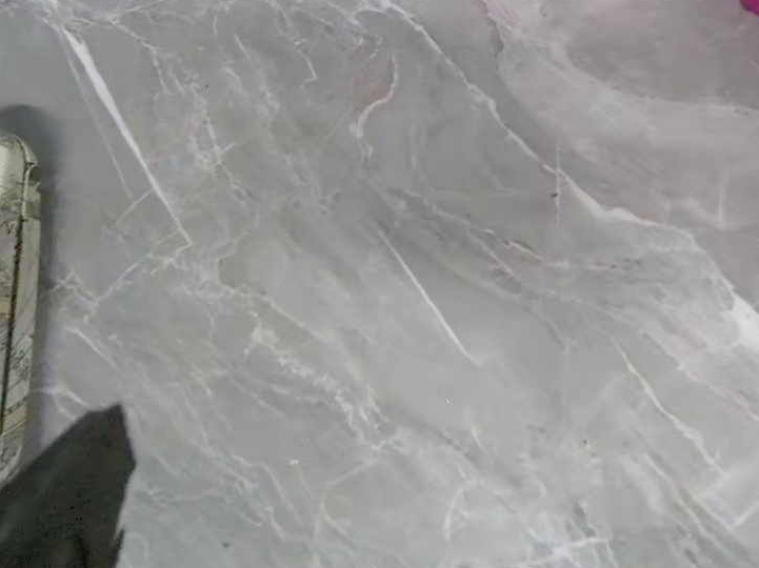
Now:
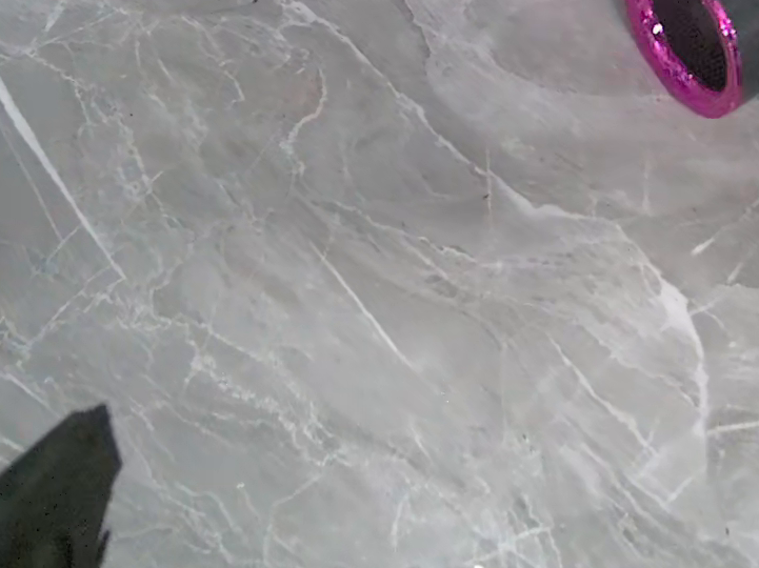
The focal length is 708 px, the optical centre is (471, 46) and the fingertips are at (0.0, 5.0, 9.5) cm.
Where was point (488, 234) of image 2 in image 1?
[556, 232]
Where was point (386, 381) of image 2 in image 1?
[446, 371]
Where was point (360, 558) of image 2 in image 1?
[411, 547]
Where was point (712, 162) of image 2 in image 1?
out of view
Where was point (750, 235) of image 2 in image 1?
out of view
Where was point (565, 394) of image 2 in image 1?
[629, 403]
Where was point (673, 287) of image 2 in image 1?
[747, 303]
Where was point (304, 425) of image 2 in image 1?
[361, 407]
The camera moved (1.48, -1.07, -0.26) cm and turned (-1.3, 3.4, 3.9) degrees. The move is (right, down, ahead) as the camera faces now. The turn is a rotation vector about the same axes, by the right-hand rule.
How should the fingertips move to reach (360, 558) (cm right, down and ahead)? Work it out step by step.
In image 1: (411, 547)
Lens distortion: small
Corrected for the turn = (411, 547) rotated by (1.3, -3.4, -3.9) degrees = (403, 530)
Shift in x = 403 − 360 = 43 px
Pixels from centre = 403 − 471 = -68 px
Depth = (focal length × move right − pixels from centre × move ahead) / shift = (708 × 1.48 − (-68) × (-0.26)) / 43 = (1047.84 − 17.68) / 43 = 1030.16 / 43 = 24.0 cm
Right of the camera ≈ -3.7 cm
Down from the camera ≈ 16.3 cm
From the fingertips = (right, down, depth) − fingertips = (-3.7, 16.3, 24.0) − (0.0, 5.0, 9.5) = (-3.7, 11.3, 14.5) cm
Would the fingertips close on that exact spot? no
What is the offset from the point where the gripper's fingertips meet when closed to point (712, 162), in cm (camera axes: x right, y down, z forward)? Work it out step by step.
In image 1: out of view, so can't triangulate
Depth ≈ 31.0 cm
Right of the camera ≈ 10.6 cm
Down from the camera ≈ 4.8 cm
From the fingertips = (right, down, depth) − fingertips = (10.6, 4.8, 31.0) − (0.0, 5.0, 9.5) = (10.6, -0.2, 21.5) cm
Would the fingertips close on that exact spot? no
